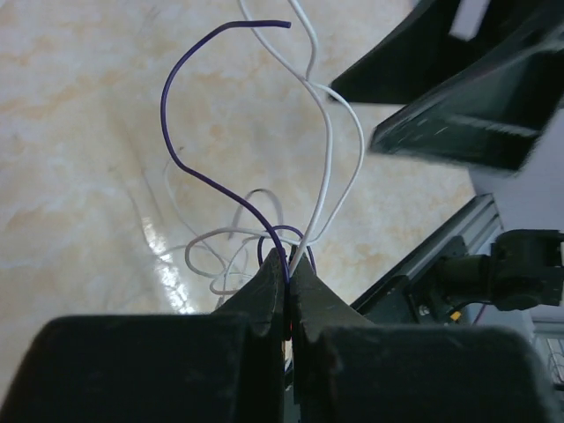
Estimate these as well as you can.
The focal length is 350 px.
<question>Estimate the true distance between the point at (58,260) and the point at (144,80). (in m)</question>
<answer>0.147</answer>
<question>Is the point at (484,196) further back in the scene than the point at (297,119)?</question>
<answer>Yep</answer>
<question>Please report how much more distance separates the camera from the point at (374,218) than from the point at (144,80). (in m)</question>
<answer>0.162</answer>
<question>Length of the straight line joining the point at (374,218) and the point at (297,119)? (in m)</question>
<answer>0.156</answer>
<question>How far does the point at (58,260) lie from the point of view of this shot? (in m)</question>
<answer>0.208</answer>
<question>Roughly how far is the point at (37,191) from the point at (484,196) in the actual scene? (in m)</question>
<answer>0.740</answer>
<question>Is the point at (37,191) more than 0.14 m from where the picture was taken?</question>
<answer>Yep</answer>
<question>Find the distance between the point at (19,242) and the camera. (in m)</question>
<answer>0.197</answer>
